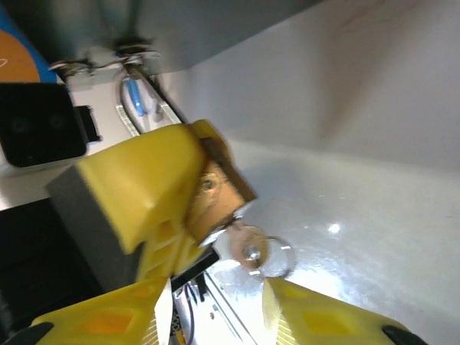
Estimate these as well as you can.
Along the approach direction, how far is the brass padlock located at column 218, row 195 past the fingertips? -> Around 1.5 centimeters
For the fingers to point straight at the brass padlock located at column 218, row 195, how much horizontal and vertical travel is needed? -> Right 0.0 centimeters / up 2.7 centimeters
